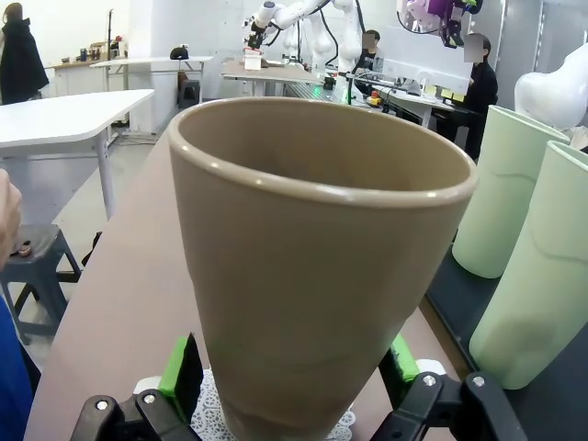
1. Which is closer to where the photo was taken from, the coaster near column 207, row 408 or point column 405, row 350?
Point column 405, row 350.
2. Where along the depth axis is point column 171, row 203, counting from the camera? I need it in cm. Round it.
36cm.
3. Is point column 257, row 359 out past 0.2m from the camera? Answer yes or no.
No.
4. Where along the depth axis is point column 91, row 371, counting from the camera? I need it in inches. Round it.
7in.
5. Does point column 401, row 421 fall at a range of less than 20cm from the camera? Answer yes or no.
Yes.
